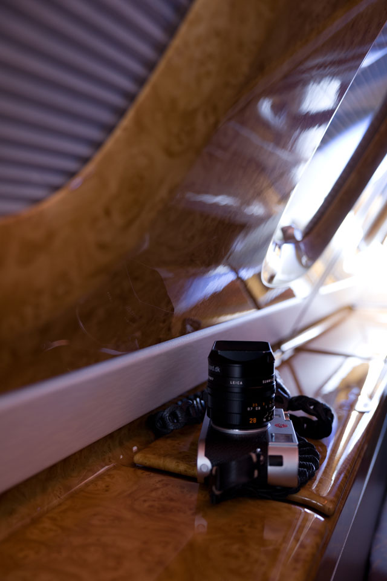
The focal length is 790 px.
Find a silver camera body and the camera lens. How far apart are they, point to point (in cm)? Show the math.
Silver camera body: pixel (255, 444), depth ~ 64.5 cm
Camera lens: pixel (240, 385), depth ~ 65.6 cm
Gap in the image plane ~ 4.8 cm
Depth gap = 65.6 - 64.5 = 1.1 cm
Distance = sqrt(gap in the image plane**2 + depth gap**2) = sqrt(4.8**2 + 1.1**2) = 4.9 cm
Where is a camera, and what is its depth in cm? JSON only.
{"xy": [244, 422], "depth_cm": 66.1}
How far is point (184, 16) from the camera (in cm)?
51.8
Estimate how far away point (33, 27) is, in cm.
46.7
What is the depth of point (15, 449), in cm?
58.3
